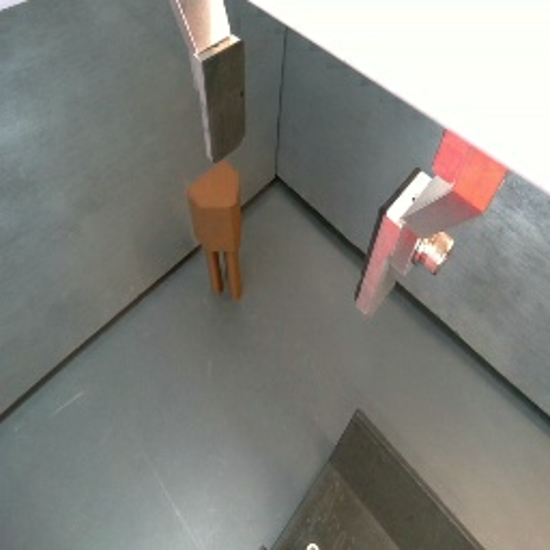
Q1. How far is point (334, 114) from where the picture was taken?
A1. 14.7 inches.

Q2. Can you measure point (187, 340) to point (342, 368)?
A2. 5.7 inches.

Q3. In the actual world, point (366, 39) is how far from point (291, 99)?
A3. 13.6 inches.

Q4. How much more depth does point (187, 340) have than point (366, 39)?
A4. 9.5 inches.

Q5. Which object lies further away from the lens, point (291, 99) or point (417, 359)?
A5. Point (291, 99).

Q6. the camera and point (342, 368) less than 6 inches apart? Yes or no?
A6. No.

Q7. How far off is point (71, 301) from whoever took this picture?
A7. 11.9 inches.

